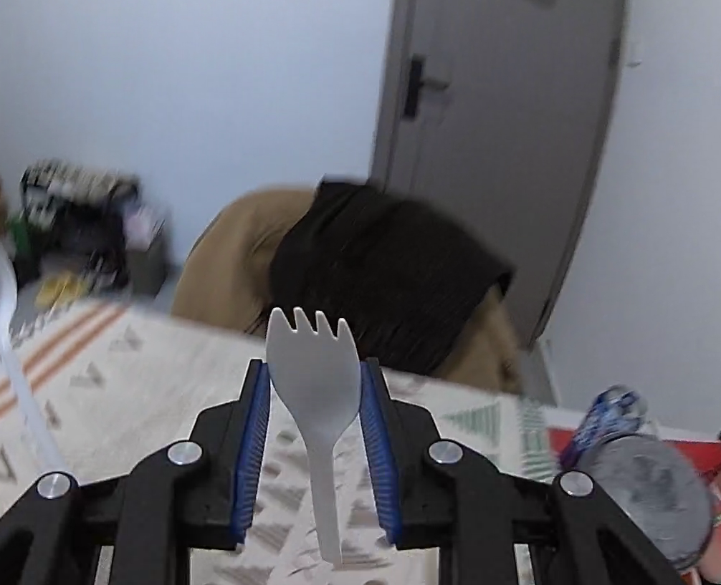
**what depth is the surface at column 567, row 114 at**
About 1438 mm

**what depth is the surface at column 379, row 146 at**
About 1599 mm

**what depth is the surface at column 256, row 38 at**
About 1435 mm

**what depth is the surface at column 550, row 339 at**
About 1800 mm

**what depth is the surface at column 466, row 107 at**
About 1483 mm

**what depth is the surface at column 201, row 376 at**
About 495 mm

